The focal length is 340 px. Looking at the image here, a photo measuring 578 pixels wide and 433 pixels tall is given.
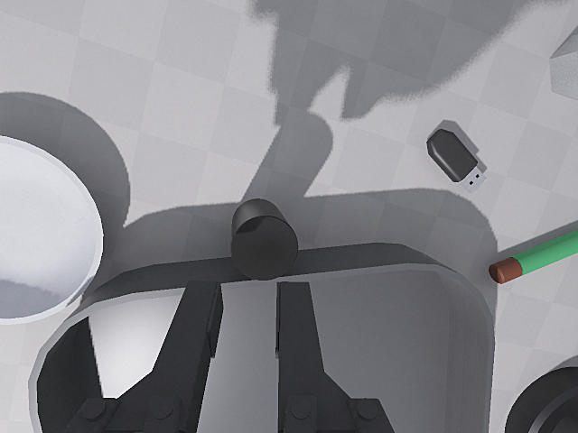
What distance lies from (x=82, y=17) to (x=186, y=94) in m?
0.056

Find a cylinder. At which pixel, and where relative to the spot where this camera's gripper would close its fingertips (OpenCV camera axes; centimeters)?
(262, 241), offset (0.2, -1.7, 2.5)

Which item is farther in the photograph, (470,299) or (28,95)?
(470,299)

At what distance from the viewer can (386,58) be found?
0.185 m

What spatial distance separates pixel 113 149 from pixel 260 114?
0.077 meters

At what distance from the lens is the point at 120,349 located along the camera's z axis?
190 mm

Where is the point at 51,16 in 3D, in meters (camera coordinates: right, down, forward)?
(-0.110, -0.093, 0.158)

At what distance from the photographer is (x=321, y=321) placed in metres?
0.206

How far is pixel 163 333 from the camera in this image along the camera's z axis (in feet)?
0.630

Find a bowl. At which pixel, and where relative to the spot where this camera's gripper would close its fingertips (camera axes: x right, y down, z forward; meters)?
[43, 234], offset (-0.110, -0.018, 0.055)

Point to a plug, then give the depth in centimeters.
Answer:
(455, 160), 19.2 centimeters

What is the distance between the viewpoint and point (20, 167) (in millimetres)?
161

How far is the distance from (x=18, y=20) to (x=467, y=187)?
244mm

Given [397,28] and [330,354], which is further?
[330,354]

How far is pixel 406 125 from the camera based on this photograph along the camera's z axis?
193 millimetres

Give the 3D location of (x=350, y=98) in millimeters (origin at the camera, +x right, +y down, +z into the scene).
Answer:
(34, -64, 186)

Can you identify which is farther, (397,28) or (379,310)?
(379,310)

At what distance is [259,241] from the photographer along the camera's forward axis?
0.141 meters

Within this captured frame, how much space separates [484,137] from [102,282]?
0.233 metres

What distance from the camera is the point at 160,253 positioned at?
0.611 feet
